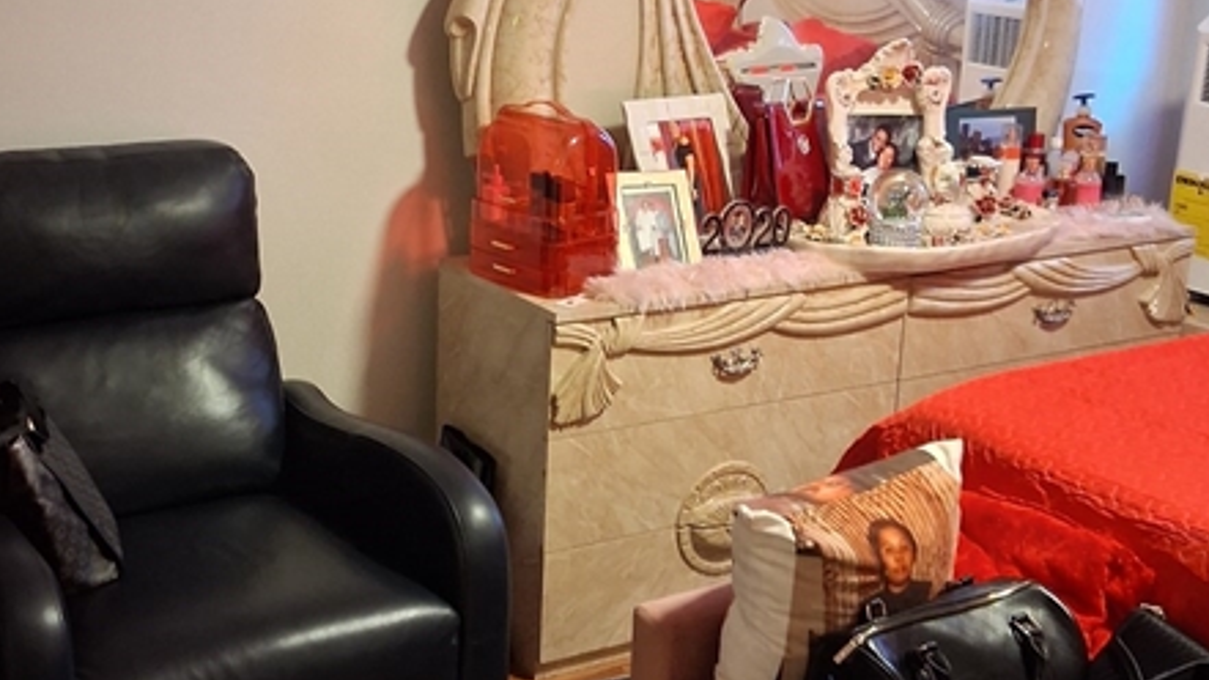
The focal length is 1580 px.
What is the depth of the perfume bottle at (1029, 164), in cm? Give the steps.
Edges: (1039, 132), (1026, 204)
True span ≈ 17.3 cm
Apparent span = √((1039 − 1026)² + (204 − 132)²) = 73 px
Distance from the camera = focal length × true span / apparent span = 1580 × 17.3 / 73 = 374.4 cm
